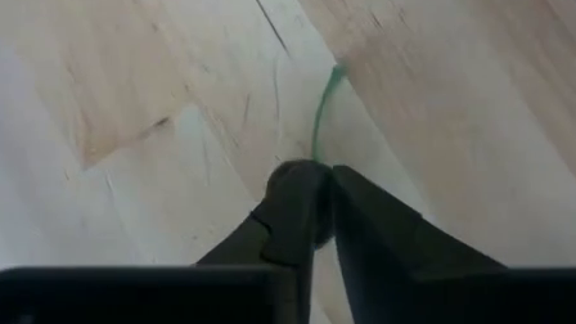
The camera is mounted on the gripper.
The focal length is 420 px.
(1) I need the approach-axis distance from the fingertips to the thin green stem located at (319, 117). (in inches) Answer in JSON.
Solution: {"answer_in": 1.1}
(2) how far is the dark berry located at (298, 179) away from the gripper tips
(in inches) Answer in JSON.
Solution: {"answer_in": 0.7}
